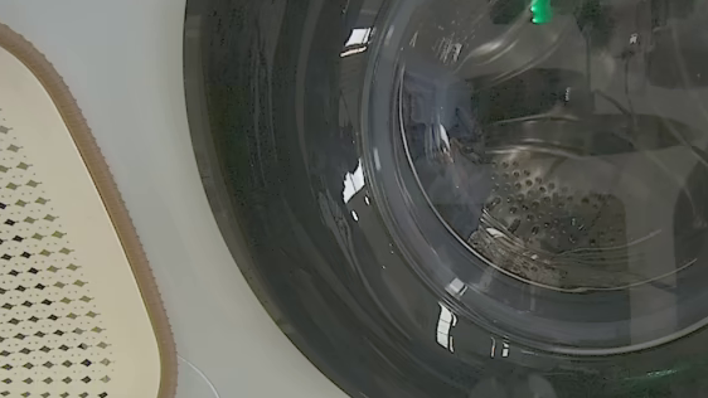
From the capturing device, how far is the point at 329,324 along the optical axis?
0.43m

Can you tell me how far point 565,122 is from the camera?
1.301ft

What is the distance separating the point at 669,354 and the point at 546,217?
12.7 cm

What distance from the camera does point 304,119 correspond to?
15.47 inches

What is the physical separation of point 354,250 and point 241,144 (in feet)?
0.30

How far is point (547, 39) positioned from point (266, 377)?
33.9 centimetres

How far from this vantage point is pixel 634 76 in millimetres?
369

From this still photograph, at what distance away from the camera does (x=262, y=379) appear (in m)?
0.52

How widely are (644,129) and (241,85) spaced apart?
9.64 inches

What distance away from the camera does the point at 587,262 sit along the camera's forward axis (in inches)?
16.11

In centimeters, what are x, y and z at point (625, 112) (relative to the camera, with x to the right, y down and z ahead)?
(17.1, -5.8, 37.8)

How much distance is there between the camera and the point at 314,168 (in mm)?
403

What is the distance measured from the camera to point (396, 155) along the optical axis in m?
0.43

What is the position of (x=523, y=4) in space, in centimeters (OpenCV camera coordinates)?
(10.2, -12.0, 38.3)

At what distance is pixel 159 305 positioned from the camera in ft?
1.63

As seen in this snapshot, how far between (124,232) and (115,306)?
5.8cm

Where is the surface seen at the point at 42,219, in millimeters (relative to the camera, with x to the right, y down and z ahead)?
(-208, 18, 490)

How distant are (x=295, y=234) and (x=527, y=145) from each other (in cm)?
16.2
